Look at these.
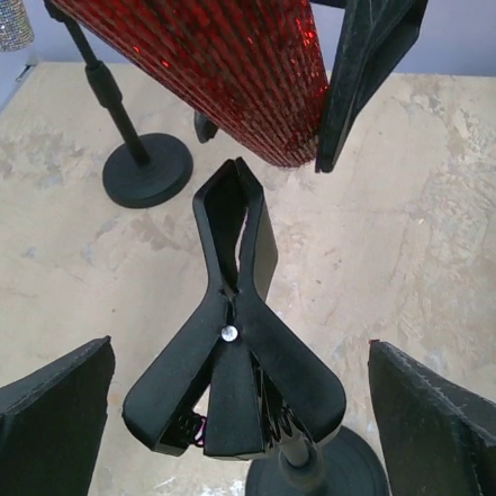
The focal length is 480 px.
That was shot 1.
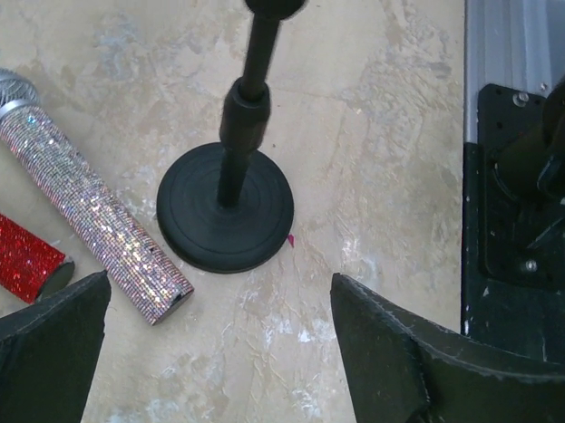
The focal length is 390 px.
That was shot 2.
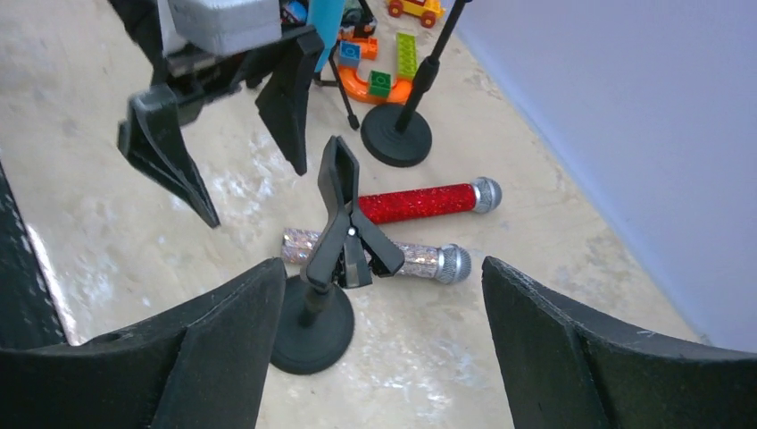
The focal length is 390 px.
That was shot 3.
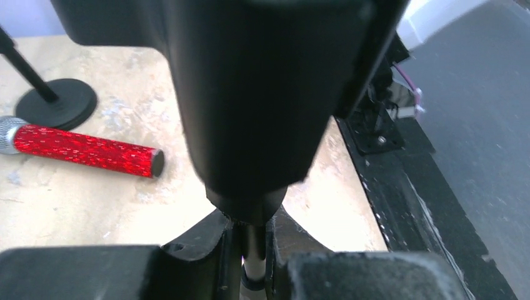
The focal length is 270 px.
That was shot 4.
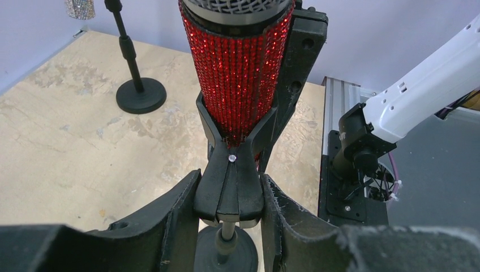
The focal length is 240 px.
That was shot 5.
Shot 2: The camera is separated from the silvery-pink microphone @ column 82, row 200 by 10.6 in.
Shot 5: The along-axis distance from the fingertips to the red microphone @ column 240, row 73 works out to 0.5 in.
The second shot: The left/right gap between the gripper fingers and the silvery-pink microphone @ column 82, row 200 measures 4.0 in left.
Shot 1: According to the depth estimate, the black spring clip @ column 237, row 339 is 4.4 in from the camera.
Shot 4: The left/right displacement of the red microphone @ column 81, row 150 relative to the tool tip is 9.1 in left.
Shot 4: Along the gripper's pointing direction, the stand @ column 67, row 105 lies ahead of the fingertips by 9.5 in.
